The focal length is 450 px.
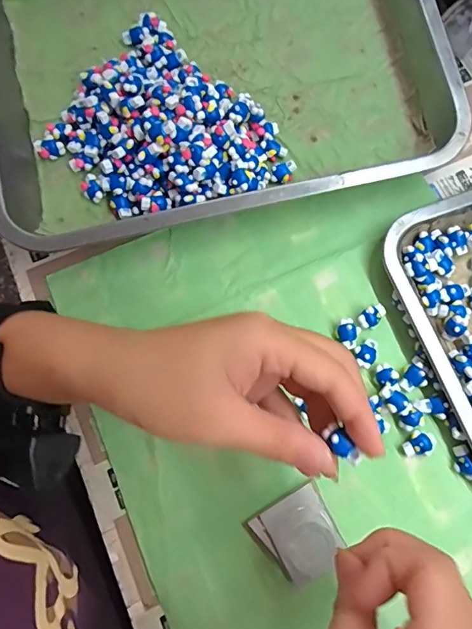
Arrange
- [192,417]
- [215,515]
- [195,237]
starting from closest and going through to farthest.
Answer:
[192,417]
[215,515]
[195,237]

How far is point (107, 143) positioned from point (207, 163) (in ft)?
0.273

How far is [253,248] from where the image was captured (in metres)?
0.342

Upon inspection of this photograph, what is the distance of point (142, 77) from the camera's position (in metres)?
0.351

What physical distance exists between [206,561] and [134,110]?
0.317 m

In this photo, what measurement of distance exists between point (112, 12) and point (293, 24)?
6.19 inches

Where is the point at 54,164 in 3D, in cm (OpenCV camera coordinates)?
(-14.5, -12.2, 36.6)

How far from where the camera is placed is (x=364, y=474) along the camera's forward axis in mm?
301

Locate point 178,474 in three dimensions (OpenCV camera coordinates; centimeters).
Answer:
(-3.8, 10.8, 30.7)

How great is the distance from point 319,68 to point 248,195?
0.151m

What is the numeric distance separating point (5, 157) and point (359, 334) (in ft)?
1.012

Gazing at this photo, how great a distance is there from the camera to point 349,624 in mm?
195

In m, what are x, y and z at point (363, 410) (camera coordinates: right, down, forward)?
(0.059, 0.044, 0.203)

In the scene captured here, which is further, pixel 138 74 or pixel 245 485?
pixel 138 74

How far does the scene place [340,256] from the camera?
1.104 ft

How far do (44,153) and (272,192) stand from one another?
0.191 m

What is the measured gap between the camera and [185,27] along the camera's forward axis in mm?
379

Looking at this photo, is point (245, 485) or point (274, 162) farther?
point (274, 162)

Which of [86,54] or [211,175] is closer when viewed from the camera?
[211,175]

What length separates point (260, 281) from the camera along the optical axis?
1.104 ft

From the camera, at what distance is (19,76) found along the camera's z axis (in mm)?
377

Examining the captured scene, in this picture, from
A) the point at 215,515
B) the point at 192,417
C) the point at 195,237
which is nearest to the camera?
the point at 192,417

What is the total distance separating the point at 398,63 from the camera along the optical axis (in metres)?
0.359
